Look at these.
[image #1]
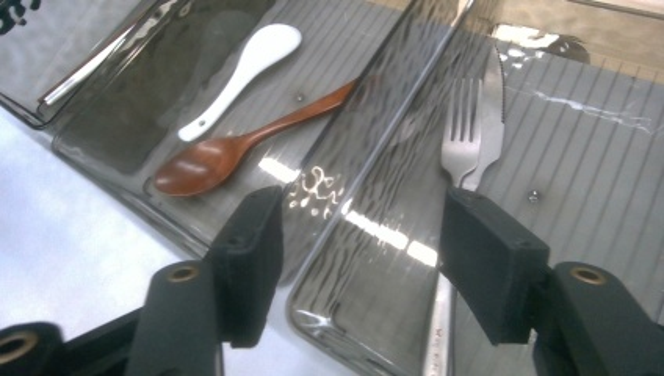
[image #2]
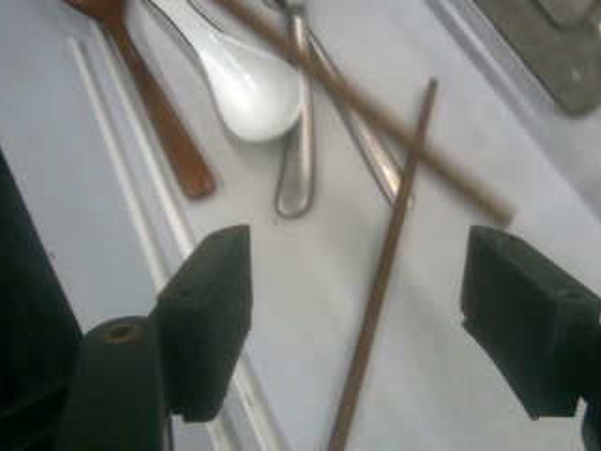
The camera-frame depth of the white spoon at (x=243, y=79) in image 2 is 20.7 centimeters.
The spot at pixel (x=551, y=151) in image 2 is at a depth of 20.7 centimeters.
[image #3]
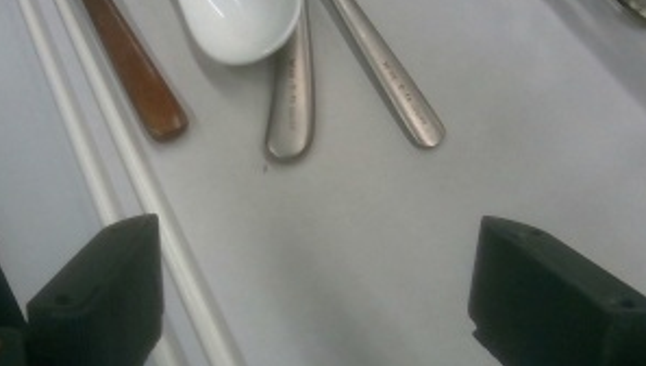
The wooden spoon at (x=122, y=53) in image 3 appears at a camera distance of 18.2 centimeters.
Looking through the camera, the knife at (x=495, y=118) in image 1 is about 22.9 centimeters away.
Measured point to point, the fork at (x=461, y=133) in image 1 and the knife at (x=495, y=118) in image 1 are 2.5 centimeters apart.
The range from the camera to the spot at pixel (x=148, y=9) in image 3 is 19.6 centimeters.
